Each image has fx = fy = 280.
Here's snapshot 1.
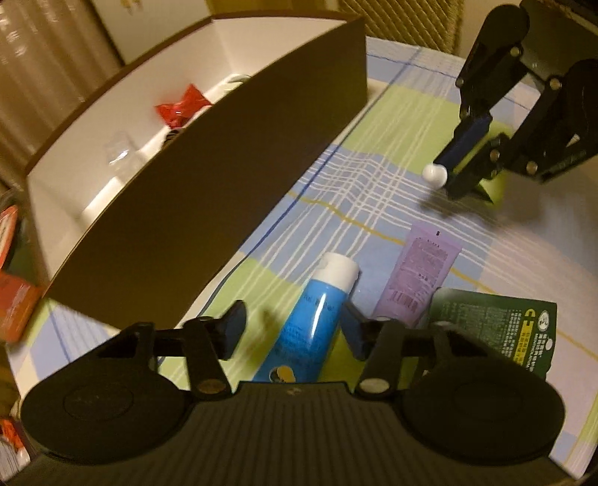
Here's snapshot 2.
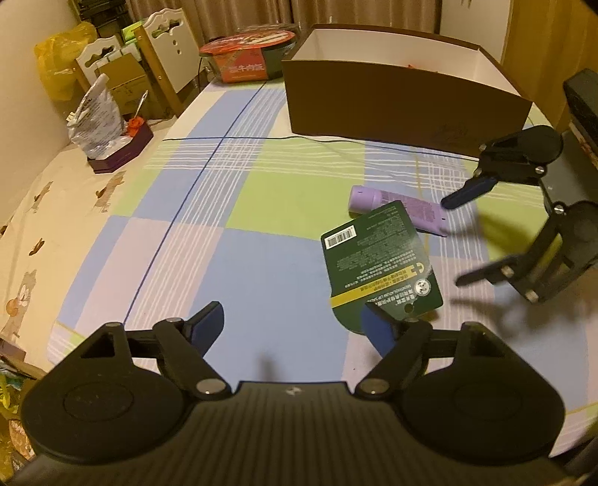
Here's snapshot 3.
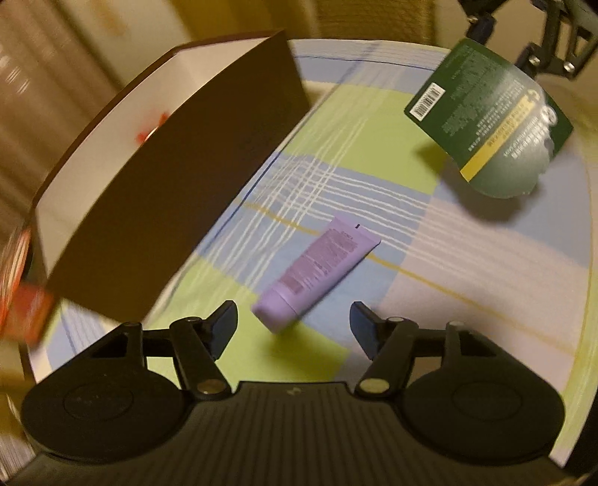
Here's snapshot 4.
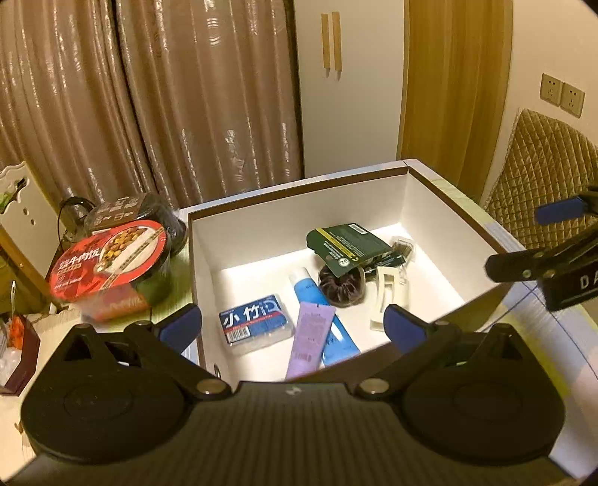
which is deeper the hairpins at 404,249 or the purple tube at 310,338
The hairpins.
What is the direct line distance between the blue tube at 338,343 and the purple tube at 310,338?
3.1 centimetres.
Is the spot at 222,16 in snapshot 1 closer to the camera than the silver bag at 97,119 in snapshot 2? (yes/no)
Yes.
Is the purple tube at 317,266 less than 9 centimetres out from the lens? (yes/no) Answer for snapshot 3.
No.
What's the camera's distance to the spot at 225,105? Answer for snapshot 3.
22.6 centimetres.
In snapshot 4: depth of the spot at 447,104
62.5 centimetres.
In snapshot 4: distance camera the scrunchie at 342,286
34.6 centimetres.
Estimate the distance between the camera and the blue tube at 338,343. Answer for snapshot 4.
29.4 centimetres.
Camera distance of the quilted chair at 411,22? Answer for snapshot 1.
58.7 centimetres.
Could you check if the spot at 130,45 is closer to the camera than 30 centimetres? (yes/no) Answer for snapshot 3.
No.
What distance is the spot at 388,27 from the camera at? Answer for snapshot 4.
51.9 centimetres.
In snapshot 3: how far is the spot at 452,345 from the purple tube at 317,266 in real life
12.6 centimetres.
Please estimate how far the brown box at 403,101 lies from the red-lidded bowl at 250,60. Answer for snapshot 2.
32.4 centimetres.
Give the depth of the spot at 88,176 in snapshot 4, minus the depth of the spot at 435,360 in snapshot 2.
92.3 centimetres.
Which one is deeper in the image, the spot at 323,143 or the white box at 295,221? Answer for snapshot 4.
The spot at 323,143.
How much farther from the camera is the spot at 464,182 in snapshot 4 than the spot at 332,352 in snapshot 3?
66.8 centimetres.
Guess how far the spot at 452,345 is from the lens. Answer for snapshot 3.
7.5 centimetres.
